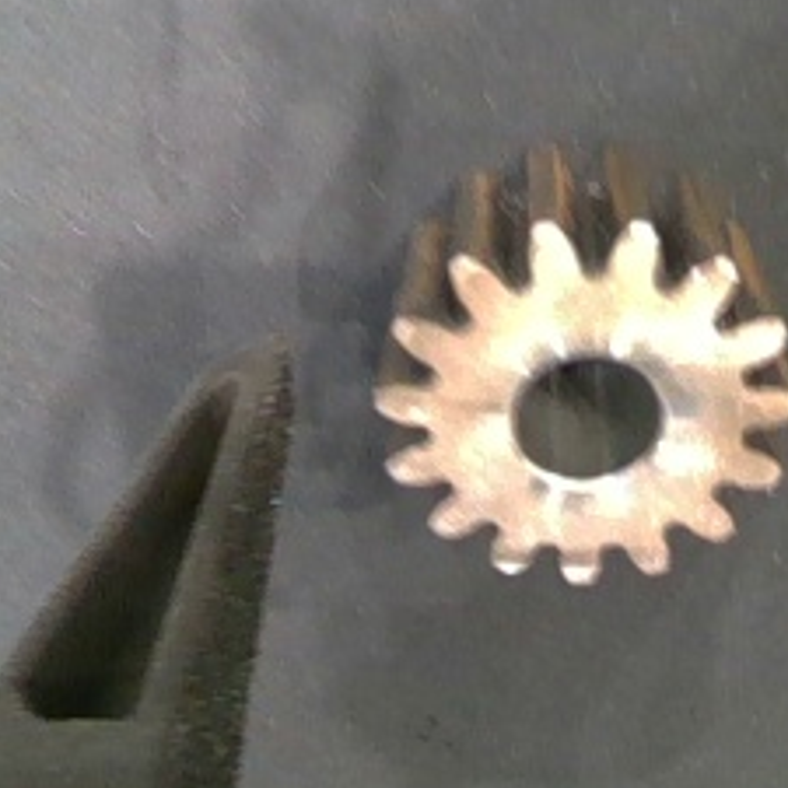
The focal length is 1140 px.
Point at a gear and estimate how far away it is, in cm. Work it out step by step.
Location: (600, 334)
Opposite edges: (395, 317), (783, 425)
Apparent size = √((783 - 395)² + (425 - 317)²) = 403 px
True size ≈ 3.8 cm
Depth = focal length · true size / apparent size = 1140 · 3.8 / 403 = 10.7 cm
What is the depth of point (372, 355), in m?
0.140
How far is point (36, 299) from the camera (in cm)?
13.8
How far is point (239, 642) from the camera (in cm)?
9.3
